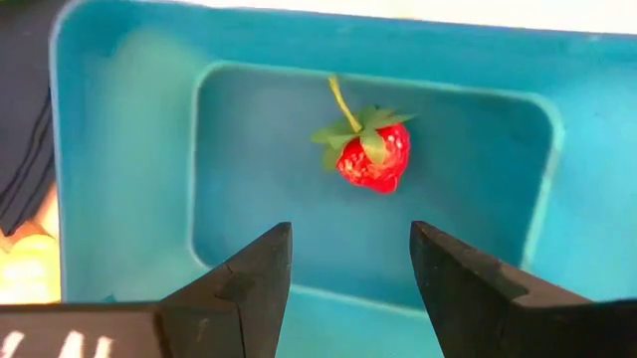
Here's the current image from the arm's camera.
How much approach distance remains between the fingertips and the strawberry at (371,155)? Approx. 0.7 inches.
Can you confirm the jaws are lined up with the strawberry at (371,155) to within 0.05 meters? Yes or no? Yes.
